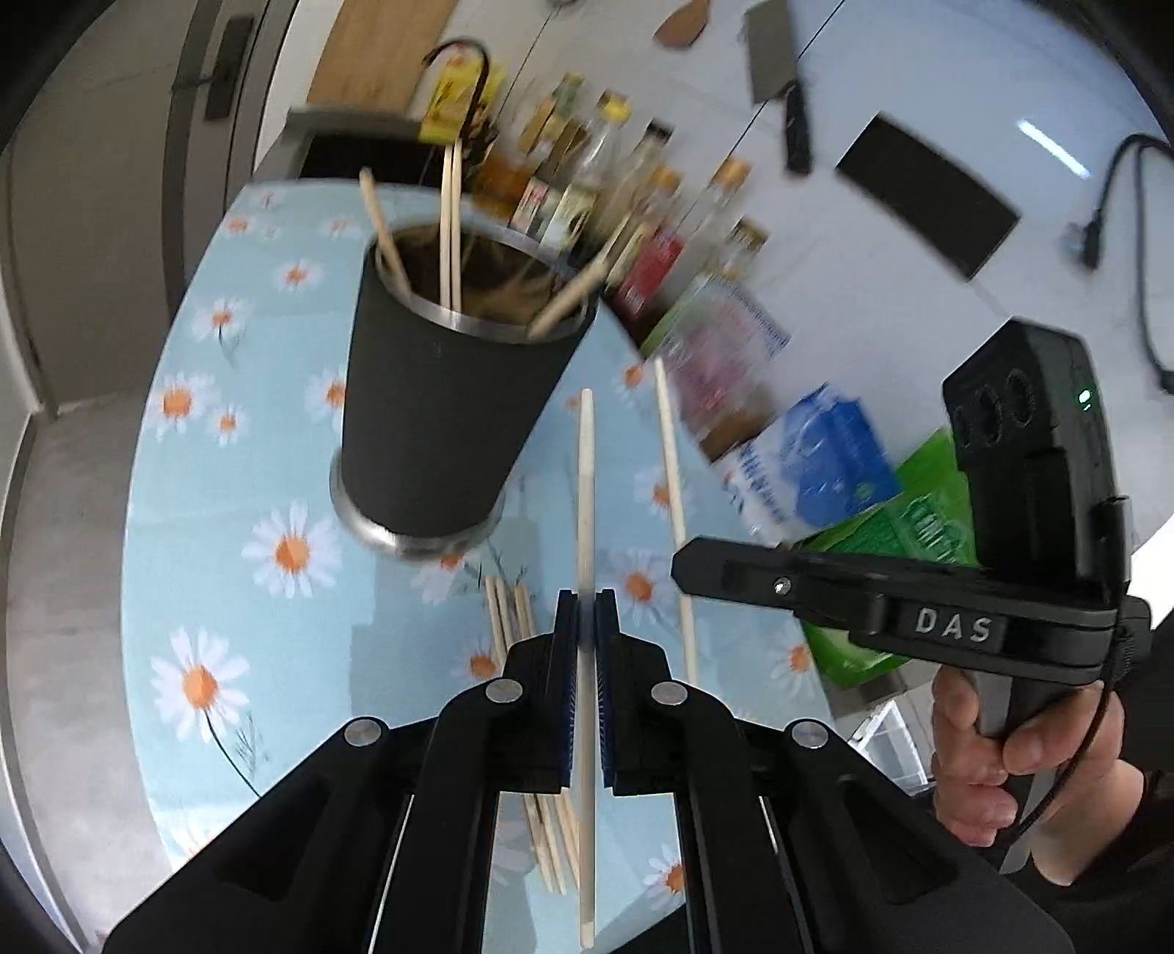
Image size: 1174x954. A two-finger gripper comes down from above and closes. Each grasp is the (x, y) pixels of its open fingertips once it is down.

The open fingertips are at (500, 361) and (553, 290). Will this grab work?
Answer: No

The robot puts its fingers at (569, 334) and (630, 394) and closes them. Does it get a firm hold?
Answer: No

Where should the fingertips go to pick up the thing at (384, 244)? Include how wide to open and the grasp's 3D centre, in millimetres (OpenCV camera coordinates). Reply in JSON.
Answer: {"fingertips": [[529, 289], [601, 360]], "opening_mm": 46, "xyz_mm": [-10, -66, 169]}

